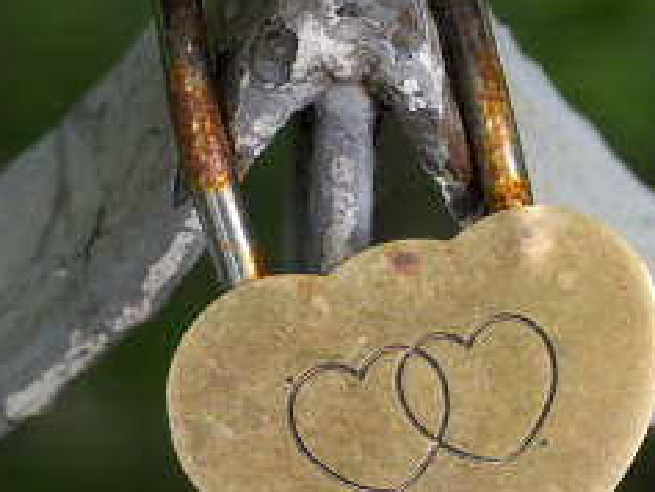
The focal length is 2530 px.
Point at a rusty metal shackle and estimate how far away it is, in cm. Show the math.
Position in the image: (219, 150)
Edge pixels: (172, 123), (507, 95)
Size in pixels = √((507 − 172)² + (123 − 95)²) = 336 px
Actual size ≈ 4.9 cm
Distance from the camera = focal length × actual size / size in pixels = 2530 × 4.9 / 336 = 36.9 cm
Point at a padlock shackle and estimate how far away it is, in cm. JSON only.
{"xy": [203, 128], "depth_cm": 36.2}
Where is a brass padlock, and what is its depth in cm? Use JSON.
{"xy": [410, 355], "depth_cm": 37.3}
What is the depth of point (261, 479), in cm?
37.6
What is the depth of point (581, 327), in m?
0.373
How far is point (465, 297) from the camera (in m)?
0.373
